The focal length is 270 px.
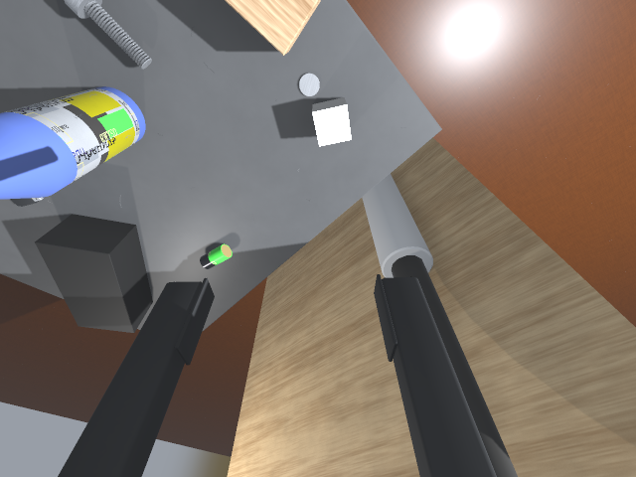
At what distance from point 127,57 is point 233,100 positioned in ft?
0.389

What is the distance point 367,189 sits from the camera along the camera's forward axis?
406mm

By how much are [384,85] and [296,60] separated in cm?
10.6

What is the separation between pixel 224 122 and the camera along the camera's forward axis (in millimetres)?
348

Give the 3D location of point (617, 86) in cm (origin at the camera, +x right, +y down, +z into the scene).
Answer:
(123.4, -62.4, 111.7)

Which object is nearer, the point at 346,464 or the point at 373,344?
the point at 346,464

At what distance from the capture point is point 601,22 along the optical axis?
3.246 ft

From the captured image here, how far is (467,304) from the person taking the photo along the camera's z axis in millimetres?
405

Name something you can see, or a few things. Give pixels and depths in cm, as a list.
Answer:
- box (98, 271): 40.7 cm
- cube (332, 121): 31.0 cm
- battery (216, 256): 45.4 cm
- bottle (64, 140): 23.7 cm
- bolt (110, 28): 27.2 cm
- coin (309, 84): 32.0 cm

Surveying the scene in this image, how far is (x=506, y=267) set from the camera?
0.393 metres

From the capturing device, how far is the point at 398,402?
0.399 m

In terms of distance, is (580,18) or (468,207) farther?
(580,18)

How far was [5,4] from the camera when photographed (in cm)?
27.7

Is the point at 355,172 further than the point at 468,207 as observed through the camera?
No

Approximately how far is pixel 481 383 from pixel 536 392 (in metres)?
0.055

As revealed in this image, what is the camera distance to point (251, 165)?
1.256 feet

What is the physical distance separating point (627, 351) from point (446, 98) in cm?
115.0

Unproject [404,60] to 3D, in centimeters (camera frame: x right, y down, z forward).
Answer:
(34.0, -69.7, 105.9)
